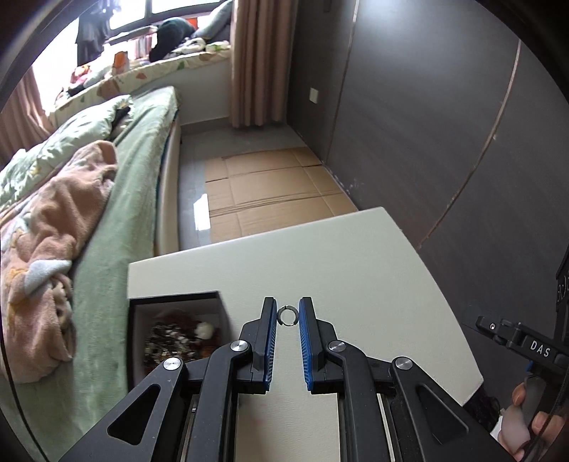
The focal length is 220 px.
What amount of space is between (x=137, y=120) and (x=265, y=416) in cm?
97.3

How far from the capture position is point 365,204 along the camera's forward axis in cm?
93.7

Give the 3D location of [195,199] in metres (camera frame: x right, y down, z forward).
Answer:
(-0.437, -0.232, 0.977)

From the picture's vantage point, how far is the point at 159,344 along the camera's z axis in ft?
0.599

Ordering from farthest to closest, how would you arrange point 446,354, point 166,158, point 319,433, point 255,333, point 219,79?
point 219,79
point 166,158
point 446,354
point 319,433
point 255,333

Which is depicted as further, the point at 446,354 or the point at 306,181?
the point at 306,181

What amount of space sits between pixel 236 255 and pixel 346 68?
99.9cm

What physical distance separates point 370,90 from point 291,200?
620 millimetres

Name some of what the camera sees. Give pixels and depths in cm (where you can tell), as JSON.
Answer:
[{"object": "desk", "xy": [373, 270], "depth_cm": 29.1}, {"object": "box", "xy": [171, 302], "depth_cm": 19.7}, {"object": "small ring", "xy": [287, 315]}]

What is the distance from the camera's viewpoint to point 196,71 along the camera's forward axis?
1.014 metres

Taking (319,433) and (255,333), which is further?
(319,433)

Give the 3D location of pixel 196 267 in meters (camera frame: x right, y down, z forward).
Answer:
(-0.119, 0.027, 0.274)

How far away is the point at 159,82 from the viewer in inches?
37.80

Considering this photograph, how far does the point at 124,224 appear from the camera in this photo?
314mm

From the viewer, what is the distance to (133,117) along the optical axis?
0.619m

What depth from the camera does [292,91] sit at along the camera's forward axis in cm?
129.6

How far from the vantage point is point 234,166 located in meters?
1.155

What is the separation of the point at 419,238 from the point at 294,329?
64.8cm
